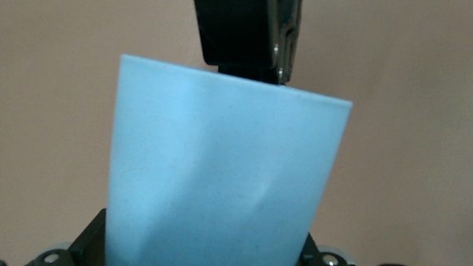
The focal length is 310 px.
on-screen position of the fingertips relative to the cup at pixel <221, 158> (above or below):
below
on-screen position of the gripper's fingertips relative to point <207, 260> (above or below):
above
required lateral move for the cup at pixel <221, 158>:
right
